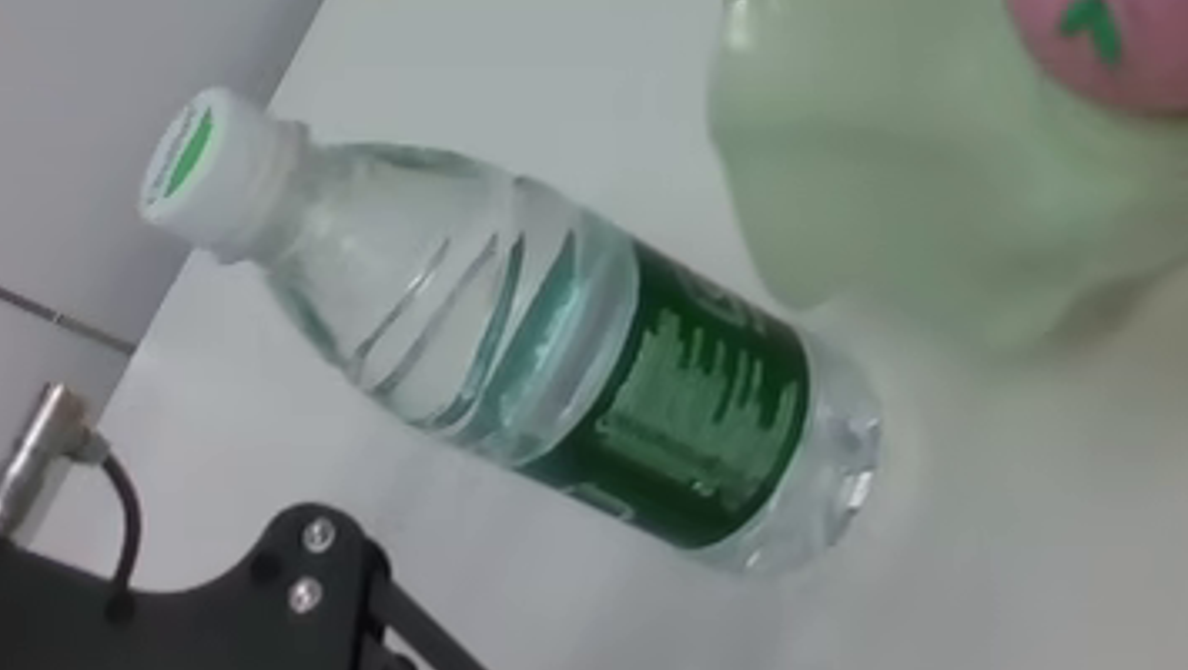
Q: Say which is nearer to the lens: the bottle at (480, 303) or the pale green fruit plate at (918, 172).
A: bottle
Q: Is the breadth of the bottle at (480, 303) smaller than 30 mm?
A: No.
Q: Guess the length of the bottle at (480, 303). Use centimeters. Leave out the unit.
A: 17.7
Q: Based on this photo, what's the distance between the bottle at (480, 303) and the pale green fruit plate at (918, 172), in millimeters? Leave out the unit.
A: 119
